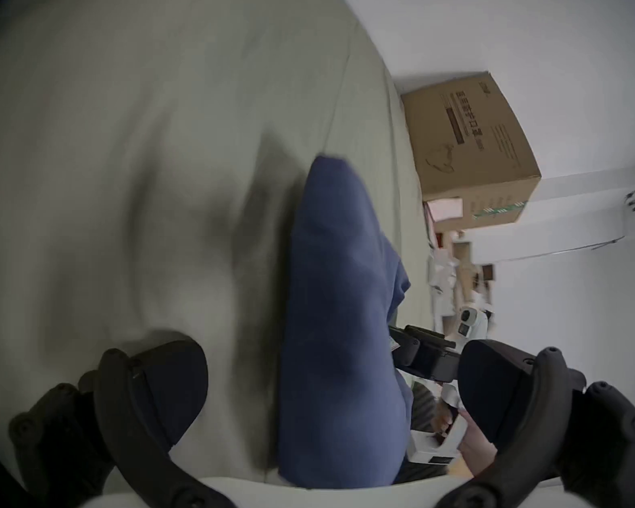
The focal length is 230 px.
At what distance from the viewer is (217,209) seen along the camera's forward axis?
0.085 m

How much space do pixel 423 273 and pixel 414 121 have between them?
680mm

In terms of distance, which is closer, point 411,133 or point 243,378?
point 243,378

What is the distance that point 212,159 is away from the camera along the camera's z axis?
0.275 feet

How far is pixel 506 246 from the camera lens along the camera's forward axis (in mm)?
2242

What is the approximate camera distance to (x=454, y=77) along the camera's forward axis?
72.4 cm

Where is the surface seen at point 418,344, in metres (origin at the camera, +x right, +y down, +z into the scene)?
(0.108, 0.100, 0.223)

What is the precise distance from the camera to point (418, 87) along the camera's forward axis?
2.756ft

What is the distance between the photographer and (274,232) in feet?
0.370

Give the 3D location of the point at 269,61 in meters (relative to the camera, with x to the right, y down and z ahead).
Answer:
(-0.034, -0.125, 0.113)

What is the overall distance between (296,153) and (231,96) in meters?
0.055

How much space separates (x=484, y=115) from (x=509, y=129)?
0.396ft

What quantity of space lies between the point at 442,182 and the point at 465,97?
1.480 feet

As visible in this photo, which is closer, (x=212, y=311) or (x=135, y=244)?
(x=135, y=244)

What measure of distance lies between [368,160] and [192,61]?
0.221 m

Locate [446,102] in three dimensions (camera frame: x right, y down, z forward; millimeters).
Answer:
(553, -651, 739)

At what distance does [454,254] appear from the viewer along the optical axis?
163.2 cm

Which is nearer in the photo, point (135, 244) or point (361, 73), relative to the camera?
point (135, 244)

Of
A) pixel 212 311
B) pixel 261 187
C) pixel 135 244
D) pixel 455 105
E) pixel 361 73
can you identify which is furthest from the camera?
pixel 455 105

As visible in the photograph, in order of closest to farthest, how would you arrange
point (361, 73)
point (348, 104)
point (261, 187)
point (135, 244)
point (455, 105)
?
1. point (135, 244)
2. point (261, 187)
3. point (348, 104)
4. point (361, 73)
5. point (455, 105)

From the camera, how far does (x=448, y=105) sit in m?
0.734

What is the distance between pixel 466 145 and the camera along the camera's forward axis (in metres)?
0.679

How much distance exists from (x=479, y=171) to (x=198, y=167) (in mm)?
880
